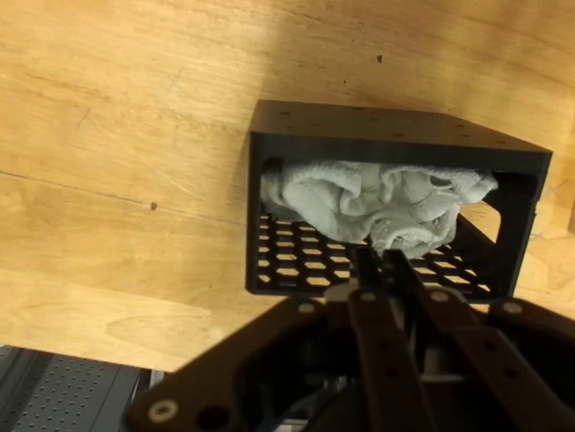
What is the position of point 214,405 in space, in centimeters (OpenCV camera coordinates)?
(-1.3, 3.5, 8.1)

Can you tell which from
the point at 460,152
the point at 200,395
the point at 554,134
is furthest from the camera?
the point at 554,134

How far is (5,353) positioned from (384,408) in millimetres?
1079

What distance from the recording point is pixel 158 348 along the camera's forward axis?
14.79 inches

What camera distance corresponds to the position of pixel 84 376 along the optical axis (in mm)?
1070

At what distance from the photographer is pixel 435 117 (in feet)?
0.943

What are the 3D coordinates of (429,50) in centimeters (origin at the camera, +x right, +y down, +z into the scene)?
(9.7, -11.3, 29.9)

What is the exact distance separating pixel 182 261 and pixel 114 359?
0.111 m

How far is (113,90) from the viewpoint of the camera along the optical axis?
30.1cm

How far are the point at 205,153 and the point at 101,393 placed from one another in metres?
0.959

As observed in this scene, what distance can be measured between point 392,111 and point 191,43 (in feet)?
0.463

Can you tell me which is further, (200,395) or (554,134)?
(554,134)

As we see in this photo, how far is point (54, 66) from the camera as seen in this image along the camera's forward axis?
0.968ft

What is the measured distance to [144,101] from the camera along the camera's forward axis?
0.999 ft

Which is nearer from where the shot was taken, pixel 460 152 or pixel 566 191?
pixel 460 152

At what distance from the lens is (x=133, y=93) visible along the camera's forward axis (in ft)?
0.994

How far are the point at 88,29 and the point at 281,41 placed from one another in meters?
0.124

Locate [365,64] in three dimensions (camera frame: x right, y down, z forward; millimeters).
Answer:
(54, -104, 301)

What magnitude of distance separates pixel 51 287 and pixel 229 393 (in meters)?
0.321

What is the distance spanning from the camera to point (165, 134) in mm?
313

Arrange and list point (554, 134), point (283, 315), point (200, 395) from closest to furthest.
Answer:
point (200, 395) → point (283, 315) → point (554, 134)

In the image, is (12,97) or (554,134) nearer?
(12,97)

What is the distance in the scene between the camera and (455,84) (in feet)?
1.008
